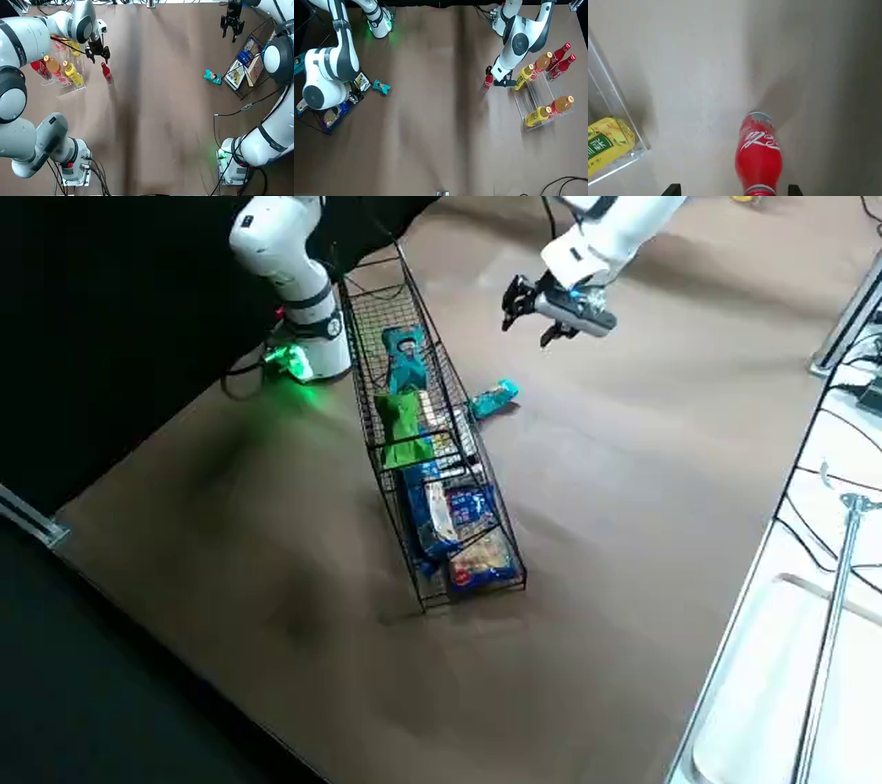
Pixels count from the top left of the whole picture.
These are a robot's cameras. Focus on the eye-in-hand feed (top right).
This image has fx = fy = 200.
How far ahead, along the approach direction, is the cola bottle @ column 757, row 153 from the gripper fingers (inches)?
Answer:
1.7 in
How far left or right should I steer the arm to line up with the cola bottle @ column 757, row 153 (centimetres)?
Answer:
right 1.9 cm
